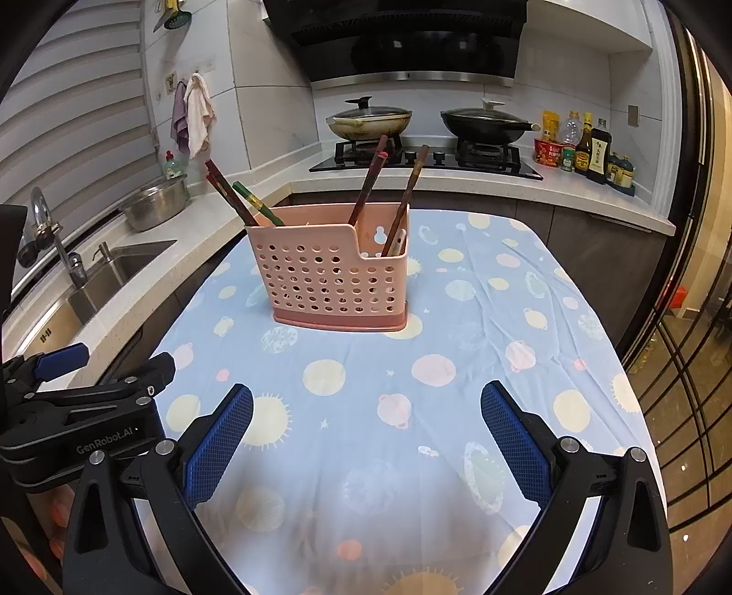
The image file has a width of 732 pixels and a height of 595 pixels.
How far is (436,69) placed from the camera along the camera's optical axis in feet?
2.709

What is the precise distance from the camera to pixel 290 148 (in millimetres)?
1004

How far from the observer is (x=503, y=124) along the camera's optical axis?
66.8 centimetres

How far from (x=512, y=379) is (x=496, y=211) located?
58.9 centimetres

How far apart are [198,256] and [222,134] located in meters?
0.540

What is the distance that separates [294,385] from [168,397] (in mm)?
179

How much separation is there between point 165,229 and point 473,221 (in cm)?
80.9

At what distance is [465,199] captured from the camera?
2.337 ft

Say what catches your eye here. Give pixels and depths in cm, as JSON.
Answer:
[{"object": "planet-print cloth", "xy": [481, 321], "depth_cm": 35.5}]

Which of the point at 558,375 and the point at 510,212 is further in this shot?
the point at 510,212

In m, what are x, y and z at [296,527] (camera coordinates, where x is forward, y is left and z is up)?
(0.182, 0.061, -0.186)

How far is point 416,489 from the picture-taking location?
0.206m

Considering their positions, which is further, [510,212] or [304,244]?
[510,212]

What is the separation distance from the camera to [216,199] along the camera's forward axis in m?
0.774

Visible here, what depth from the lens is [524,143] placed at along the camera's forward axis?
0.976 metres

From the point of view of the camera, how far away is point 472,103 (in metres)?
0.937

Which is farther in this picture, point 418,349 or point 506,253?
point 506,253

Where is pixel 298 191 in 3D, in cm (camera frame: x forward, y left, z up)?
(80.3, 21.3, 35.8)
